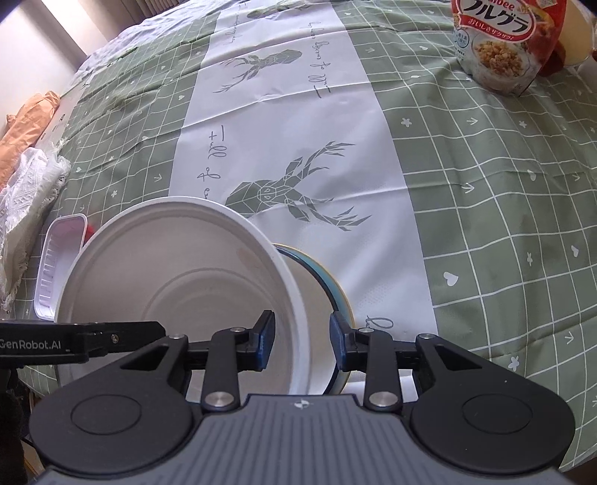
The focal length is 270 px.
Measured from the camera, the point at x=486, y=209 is 9.8 in away.
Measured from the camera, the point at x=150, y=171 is 14.8 in away.
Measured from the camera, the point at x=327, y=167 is 12.2 in away.
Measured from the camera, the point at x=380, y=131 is 12.2 in away.
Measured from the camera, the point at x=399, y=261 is 10.3 in away.
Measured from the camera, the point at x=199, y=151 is 14.4 in away.
